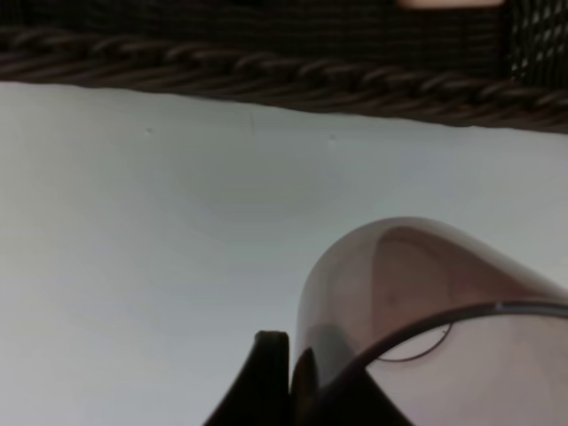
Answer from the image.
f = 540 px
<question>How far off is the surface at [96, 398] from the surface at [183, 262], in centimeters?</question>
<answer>Best guess: 7.4 cm.</answer>
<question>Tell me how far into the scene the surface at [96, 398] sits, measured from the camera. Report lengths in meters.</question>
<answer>The camera is 0.253 m from the surface at [96, 398].</answer>
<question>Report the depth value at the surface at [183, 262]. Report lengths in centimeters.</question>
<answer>The camera is 25.9 cm from the surface at [183, 262].</answer>
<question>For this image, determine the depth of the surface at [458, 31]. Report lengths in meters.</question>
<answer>Looks like 0.266 m.</answer>
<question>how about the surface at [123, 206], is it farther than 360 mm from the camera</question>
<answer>No</answer>
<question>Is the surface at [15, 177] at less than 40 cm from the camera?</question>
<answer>Yes</answer>
